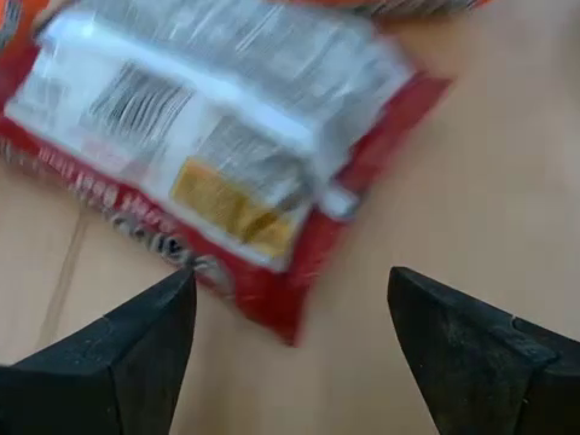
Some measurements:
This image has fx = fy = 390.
Which is further off, the surface at column 278, row 313 or the surface at column 400, row 328?
A. the surface at column 400, row 328
B. the surface at column 278, row 313
Answer: B
How far does the red-silver packet seen at column 219, row 181 lie from the point of view of this shot?
A. 12 centimetres
B. 18 centimetres
Answer: A
Out of the surface at column 106, row 293 and the surface at column 172, row 409, which one is the farther away?
A. the surface at column 106, row 293
B. the surface at column 172, row 409
Answer: A
How far into the scene is the surface at column 74, row 295, counting from the camera?
A. 26 centimetres
B. 50 centimetres
C. 13 centimetres
Answer: C
How far off is the surface at column 74, row 315 from whoever took this picture?
A. 20 centimetres
B. 6 centimetres
C. 13 centimetres
D. 9 centimetres
Answer: C
How far back from the lens is the surface at column 337, row 384?
A. 7 centimetres
B. 13 centimetres
C. 23 centimetres
D. 4 centimetres
Answer: B
